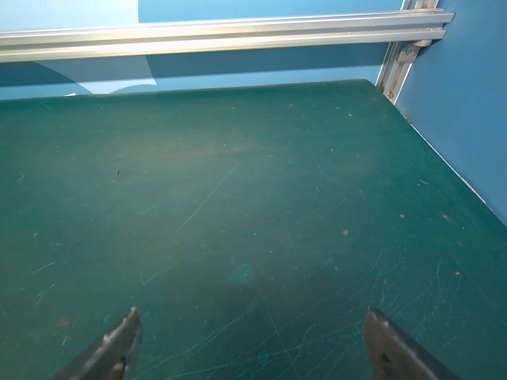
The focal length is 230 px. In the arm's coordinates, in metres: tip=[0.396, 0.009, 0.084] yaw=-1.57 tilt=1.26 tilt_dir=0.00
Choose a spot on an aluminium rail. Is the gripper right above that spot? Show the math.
Aluminium rail: pixel (168, 34)
Spot straight below the gripper: (250, 375)
Offset right in the picture ~ -0.119 m
Offset up in the picture ~ 0.365 m
Picture right, in the arm's axes = (cos(yaw), sin(yaw)) = (cos(-1.57), sin(-1.57)) = (0.001, -1.000)
Picture up, in the arm's axes = (-sin(yaw), cos(yaw)) = (1.000, 0.001)
Move = offset right * picture right + offset up * picture up = -0.119 * (0.001, -1.000) + 0.365 * (1.000, 0.001) = (0.365, 0.119) m
New position = tip + move = (0.396, 0.009) + (0.365, 0.119) = (0.761, 0.128) m
Length of the move = sqrt(0.365**2 + 0.119**2) = 0.384 m
Lined up (within 0.02 m)? 0.384 >= 0.02, so no
